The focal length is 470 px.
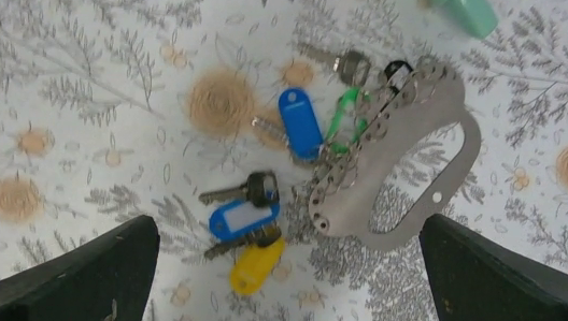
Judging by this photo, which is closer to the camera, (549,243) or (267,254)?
(267,254)

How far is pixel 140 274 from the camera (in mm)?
131

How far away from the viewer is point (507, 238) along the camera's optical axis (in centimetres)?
35.0

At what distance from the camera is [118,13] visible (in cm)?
29.8

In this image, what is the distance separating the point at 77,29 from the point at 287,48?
134 mm

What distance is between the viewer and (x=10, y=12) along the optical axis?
0.287 metres

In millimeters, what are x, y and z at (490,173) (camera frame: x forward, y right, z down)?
(346, 155, 10)

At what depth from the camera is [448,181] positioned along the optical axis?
339 mm

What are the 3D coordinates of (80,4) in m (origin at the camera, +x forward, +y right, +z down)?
(0.293, -0.128, -0.098)

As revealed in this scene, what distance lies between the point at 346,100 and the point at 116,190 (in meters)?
0.164

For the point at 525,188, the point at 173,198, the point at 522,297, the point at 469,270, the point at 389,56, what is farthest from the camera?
the point at 525,188

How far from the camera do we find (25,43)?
0.947ft

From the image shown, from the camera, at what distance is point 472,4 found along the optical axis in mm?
303

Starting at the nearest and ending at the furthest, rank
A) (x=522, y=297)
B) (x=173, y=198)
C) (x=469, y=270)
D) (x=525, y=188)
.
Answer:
1. (x=522, y=297)
2. (x=469, y=270)
3. (x=173, y=198)
4. (x=525, y=188)

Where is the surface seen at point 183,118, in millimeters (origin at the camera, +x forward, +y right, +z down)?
(306, -66, -27)

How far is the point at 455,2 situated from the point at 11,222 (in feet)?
1.042

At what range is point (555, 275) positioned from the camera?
0.092 metres

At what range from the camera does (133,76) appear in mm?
300

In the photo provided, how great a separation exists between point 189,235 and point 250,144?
0.073 m

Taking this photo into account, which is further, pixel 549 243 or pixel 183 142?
pixel 549 243

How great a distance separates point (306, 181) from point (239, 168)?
0.047m

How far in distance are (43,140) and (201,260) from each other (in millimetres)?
126

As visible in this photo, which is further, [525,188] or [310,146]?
[525,188]
